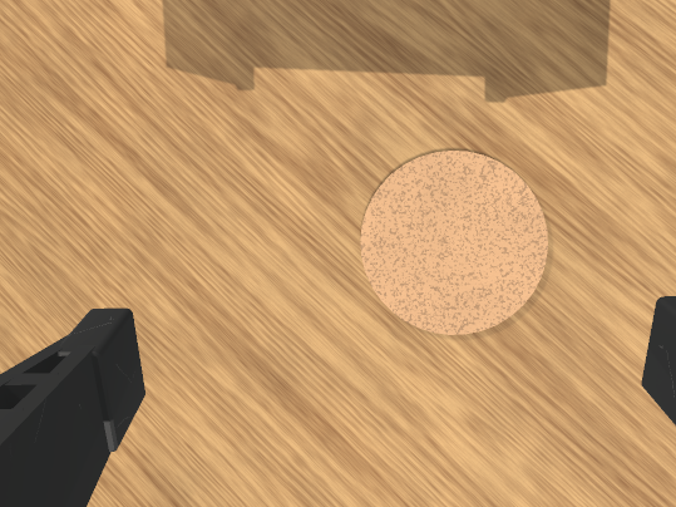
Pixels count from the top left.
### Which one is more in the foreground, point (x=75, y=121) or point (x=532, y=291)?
point (x=532, y=291)

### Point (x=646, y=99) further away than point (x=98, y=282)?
no

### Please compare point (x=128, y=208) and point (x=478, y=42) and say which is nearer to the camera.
point (x=478, y=42)

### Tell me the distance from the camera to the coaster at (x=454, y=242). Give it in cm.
32.2

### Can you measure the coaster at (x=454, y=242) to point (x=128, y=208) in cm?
20.3

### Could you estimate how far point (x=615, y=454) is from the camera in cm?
31.4

